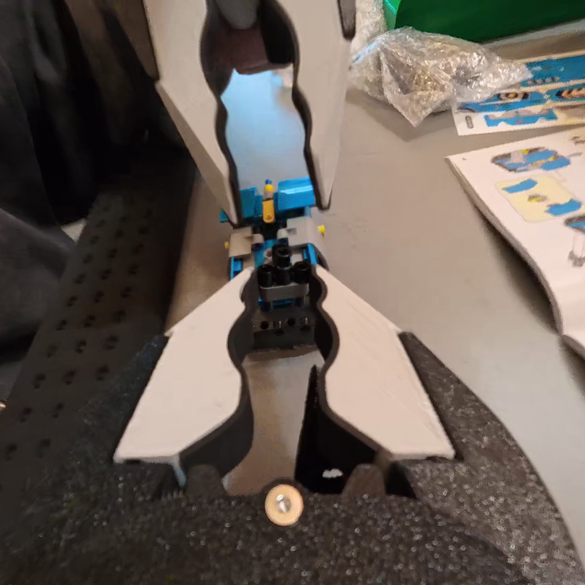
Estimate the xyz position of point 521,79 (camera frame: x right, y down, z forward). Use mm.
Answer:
(213, -198, 305)

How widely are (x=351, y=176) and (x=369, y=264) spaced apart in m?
0.107

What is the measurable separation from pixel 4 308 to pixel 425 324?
1.004 feet

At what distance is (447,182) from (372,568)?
0.294 metres

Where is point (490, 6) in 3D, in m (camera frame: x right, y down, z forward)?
(0.222, -0.320, 0.370)

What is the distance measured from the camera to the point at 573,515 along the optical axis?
5.55 inches

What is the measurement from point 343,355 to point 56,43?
374mm

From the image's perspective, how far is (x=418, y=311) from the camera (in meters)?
0.212

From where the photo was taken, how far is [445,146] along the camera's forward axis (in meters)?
0.304

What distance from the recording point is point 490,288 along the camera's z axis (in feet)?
0.697

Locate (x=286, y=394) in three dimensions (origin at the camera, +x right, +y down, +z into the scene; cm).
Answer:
(-0.4, 6.4, 19.5)

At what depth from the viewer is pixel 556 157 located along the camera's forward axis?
0.862 feet

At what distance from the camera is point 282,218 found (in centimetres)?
21.7

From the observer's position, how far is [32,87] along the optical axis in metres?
0.289

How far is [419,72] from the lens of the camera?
1.001 ft

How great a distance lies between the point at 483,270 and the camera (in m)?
0.222

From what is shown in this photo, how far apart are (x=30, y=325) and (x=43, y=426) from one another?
10.3 cm

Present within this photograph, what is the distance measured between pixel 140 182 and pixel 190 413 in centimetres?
31.5
